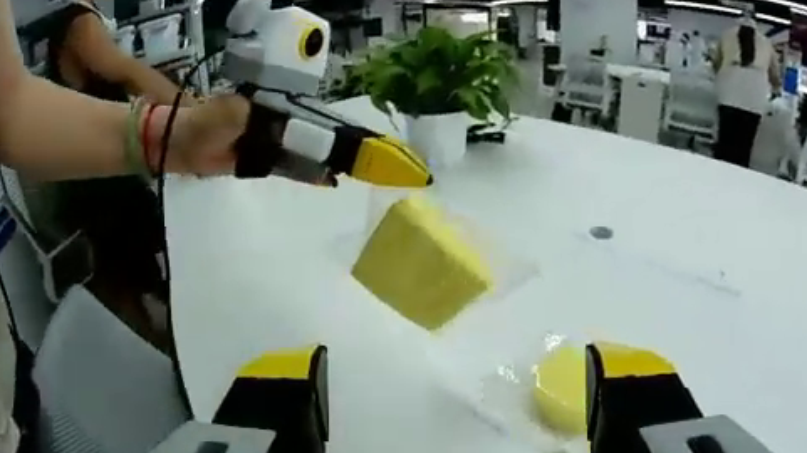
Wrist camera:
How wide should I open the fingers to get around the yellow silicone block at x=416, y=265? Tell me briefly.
About 3.2 inches.
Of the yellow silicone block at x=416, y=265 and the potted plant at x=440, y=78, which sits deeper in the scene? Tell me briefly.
The potted plant is more distant.
